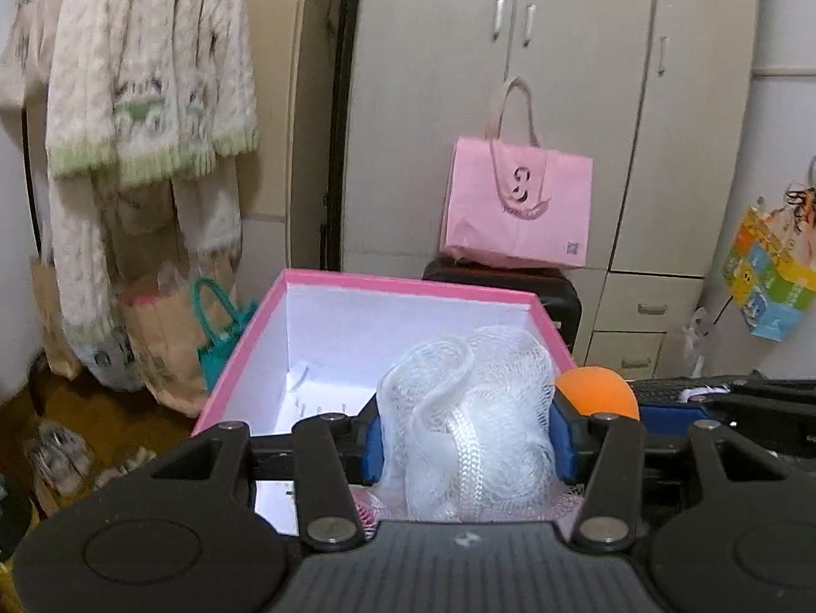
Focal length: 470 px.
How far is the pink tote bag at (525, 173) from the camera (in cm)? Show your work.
Actual span ≈ 31.1 cm
Endpoints: (452, 166), (591, 181)
Span in pixels = √((591 - 452)² + (181 - 166)²) = 140 px
Depth = focal length × actual span / span in pixels = 470 × 31.1 / 140 = 104.4 cm
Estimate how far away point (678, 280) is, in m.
1.243
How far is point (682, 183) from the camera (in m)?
1.120
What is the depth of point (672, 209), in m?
1.148
